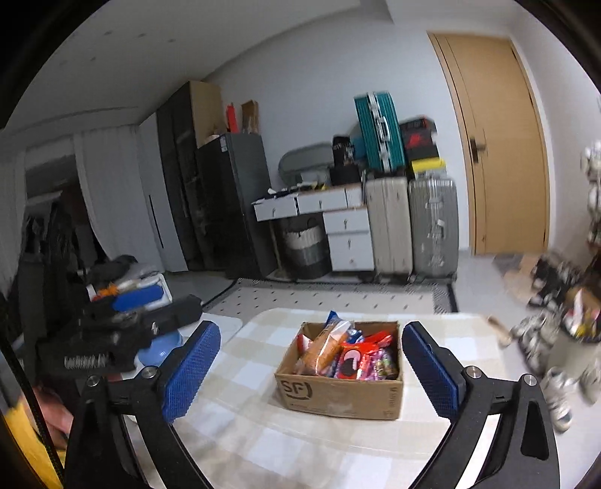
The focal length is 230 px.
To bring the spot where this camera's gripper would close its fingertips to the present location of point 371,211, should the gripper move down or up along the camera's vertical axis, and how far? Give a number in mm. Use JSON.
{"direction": "up", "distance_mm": 400}

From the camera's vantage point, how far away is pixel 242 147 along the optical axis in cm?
207.5

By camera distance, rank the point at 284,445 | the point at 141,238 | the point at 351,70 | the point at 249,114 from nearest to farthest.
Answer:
the point at 284,445, the point at 351,70, the point at 249,114, the point at 141,238

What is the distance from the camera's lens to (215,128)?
2.323 m

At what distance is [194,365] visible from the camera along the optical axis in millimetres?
85

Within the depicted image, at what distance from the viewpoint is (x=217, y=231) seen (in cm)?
244.5

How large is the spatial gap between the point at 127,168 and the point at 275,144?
8.249 ft

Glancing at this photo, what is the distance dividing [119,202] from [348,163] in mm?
3321

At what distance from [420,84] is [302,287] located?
7.381ft

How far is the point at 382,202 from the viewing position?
5.298 feet

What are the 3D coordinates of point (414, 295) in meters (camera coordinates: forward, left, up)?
(1.572, -0.771, -0.262)

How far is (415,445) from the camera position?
9.89 inches

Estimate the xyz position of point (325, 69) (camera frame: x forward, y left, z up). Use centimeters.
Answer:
(176.8, -15.9, 195.5)

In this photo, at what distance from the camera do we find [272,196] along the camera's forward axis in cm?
205.3

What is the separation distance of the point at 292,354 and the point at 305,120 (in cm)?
233.5

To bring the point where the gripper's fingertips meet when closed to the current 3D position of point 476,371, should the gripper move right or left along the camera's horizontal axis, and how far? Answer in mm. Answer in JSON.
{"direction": "right", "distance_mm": 65}

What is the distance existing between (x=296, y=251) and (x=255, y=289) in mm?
544

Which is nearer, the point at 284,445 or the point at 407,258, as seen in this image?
the point at 284,445

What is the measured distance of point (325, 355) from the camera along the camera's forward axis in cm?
36.6

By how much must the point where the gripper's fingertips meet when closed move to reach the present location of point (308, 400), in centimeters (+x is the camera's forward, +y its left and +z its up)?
(21.4, 0.4, -20.5)

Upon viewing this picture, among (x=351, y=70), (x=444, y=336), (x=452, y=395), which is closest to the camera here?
(x=452, y=395)

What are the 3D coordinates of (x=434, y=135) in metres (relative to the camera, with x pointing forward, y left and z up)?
(1.648, -1.123, 1.132)

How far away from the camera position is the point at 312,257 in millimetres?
2090

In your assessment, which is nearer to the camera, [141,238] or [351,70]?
[351,70]

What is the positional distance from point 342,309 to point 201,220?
2008 millimetres

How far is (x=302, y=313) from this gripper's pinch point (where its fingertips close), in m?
0.617

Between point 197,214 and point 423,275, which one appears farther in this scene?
point 197,214
